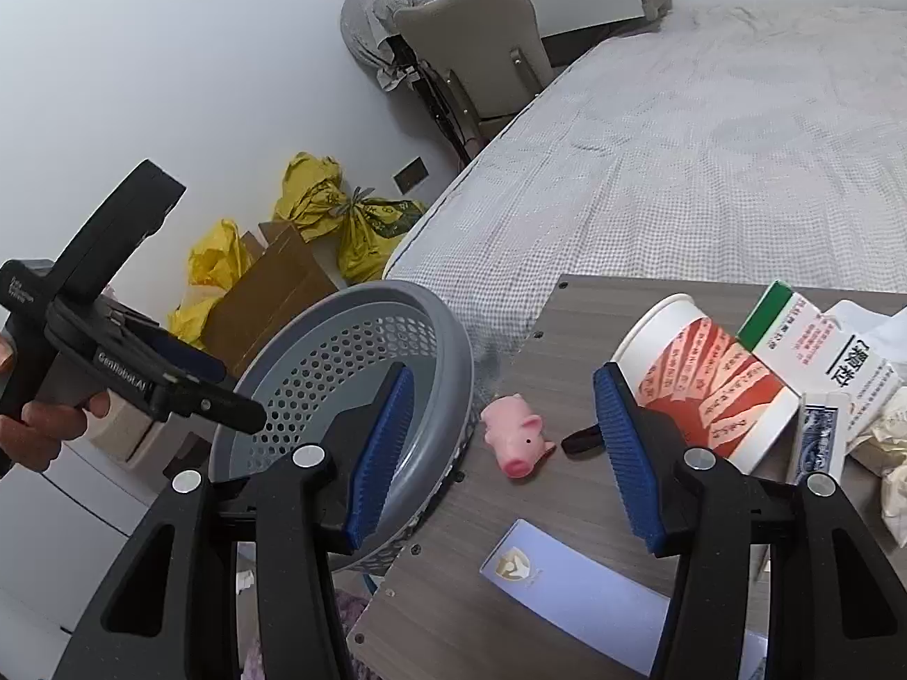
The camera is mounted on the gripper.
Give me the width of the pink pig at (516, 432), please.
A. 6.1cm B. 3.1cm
B.
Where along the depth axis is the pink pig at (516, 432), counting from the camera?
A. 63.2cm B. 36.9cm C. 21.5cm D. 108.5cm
C.
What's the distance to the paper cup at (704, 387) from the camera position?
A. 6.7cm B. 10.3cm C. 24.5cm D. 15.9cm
D.
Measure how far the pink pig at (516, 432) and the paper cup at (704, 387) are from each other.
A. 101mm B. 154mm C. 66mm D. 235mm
A.
